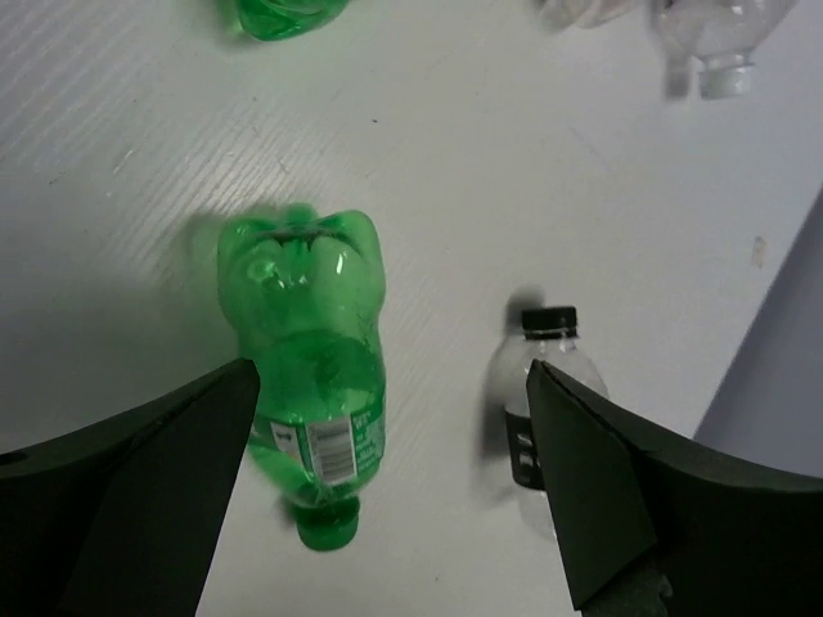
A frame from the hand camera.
Input: How far should the hand move laterally to line up with the bottle at (301, 279)? Measure in cm.
Output: 3 cm left.
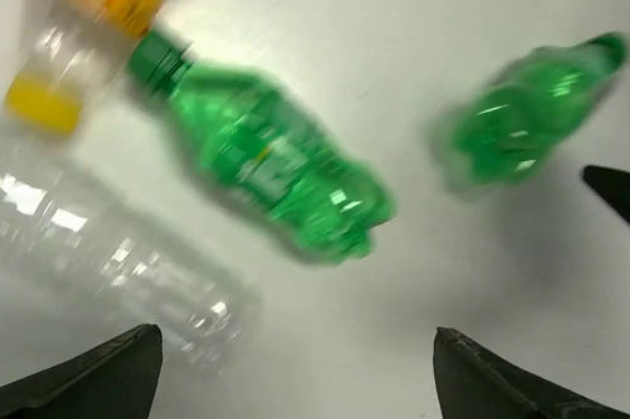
Input: How far should the hand move laterally to line up with the green bottle at (546, 94)? Measure in cm.
Output: 15 cm right.
